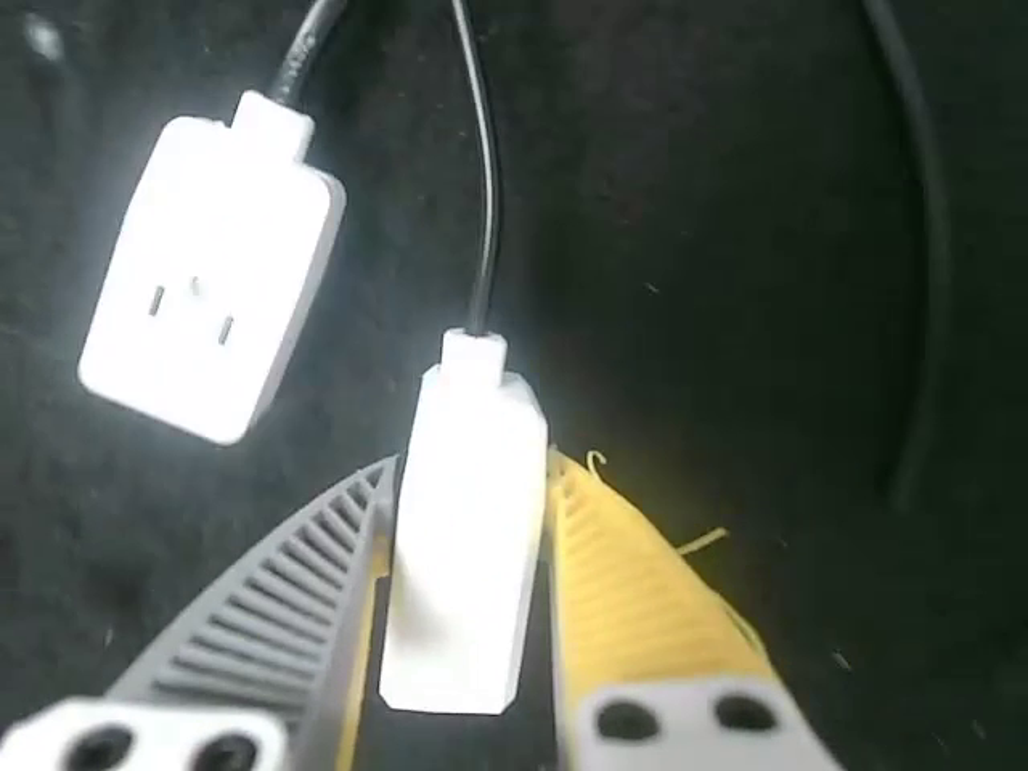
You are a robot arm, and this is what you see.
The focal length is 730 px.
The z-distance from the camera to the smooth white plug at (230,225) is 11.7 cm.
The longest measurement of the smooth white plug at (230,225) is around 5.5 cm.
